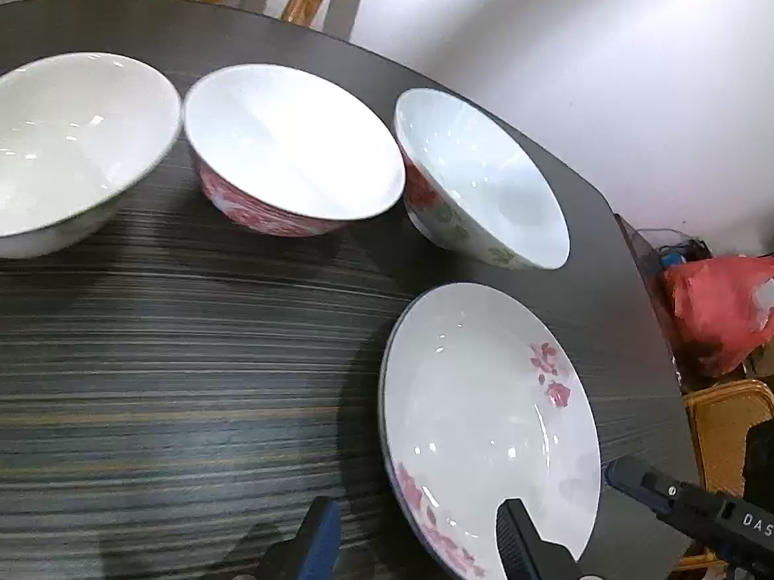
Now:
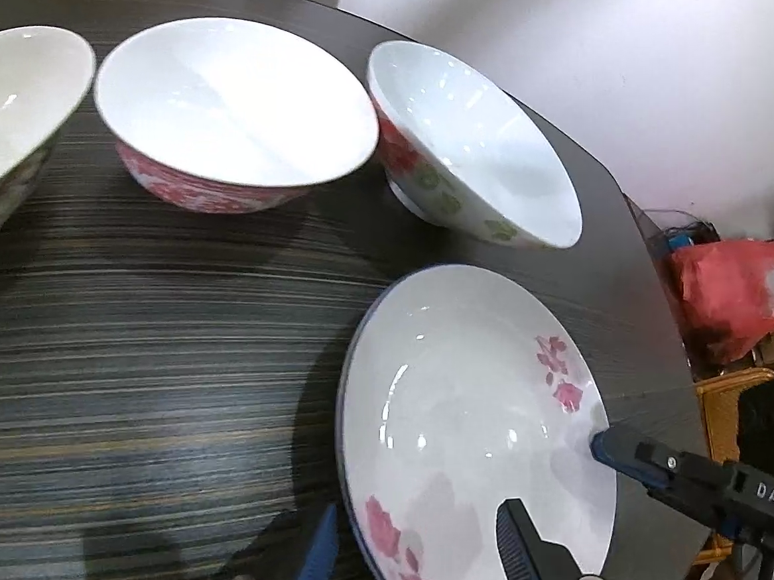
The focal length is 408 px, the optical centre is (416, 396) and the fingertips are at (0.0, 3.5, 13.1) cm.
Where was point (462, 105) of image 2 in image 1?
[469, 146]
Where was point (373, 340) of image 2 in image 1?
[401, 345]
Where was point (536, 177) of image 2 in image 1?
[532, 209]
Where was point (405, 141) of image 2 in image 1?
[426, 182]
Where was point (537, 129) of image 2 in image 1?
[532, 163]
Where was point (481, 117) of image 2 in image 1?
[486, 156]
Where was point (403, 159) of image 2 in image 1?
[424, 197]
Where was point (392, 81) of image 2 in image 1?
[414, 128]
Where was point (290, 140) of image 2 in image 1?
[330, 175]
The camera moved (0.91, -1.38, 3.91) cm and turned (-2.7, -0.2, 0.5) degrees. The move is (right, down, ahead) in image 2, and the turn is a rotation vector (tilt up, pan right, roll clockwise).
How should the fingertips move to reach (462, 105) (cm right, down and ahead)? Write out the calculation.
Match in image 1: (469, 146)
Lens distortion: too large to triangulate
Depth by eye ≈ 21.2 cm
Right of the camera ≈ 3.0 cm
Down from the camera ≈ -18.7 cm
Offset = (right, down, depth) - fingertips = (3.0, -18.7, 21.2) - (0.0, 3.5, 13.1) = (3.0, -22.2, 8.1) cm
Would the fingertips close on that exact spot? no
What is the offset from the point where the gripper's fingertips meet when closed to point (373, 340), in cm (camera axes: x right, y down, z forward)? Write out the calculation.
Match in image 1: (401, 345)
Lens distortion: small
Corrected for the turn = (401, 345) rotated by (2.7, 0.2, -0.5) degrees = (402, 325)
Shift in x = 402 - 373 = 29 px
Pixels from centre = 402 - 416 = -14 px
Depth = (focal length · move right - pixels from centre · move ahead) / shift = (408 · 0.91 - (-14) · 3.91) / 29 = (371.28 - (-54.74)) / 29 = 426.02 / 29 = 14.7 cm
Right of the camera = (x - centre x) · depth / focal length = (373 - 416) · 14.7 / 408 = -1.5 cm
Down from the camera = (y - centre y) · depth / focal length = (340 - 396) · 14.7 / 408 = -2.0 cm
Offset = (right, down, depth) - fingertips = (-1.5, -2.0, 14.7) - (0.0, 3.5, 13.1) = (-1.5, -5.5, 1.6) cm
Would the fingertips close on that exact spot? no
